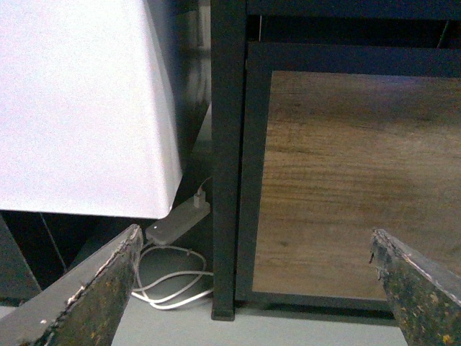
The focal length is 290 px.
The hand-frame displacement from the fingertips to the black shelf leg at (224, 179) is 16 mm left, 132 mm down and 263 mm forward.
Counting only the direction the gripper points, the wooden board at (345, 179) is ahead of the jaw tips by 258 mm.
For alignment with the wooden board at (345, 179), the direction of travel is right.
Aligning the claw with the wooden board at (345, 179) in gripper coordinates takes 148 mm right and 129 mm down.
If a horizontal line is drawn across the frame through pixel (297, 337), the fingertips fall above it.
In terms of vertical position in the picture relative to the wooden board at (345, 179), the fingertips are further down.
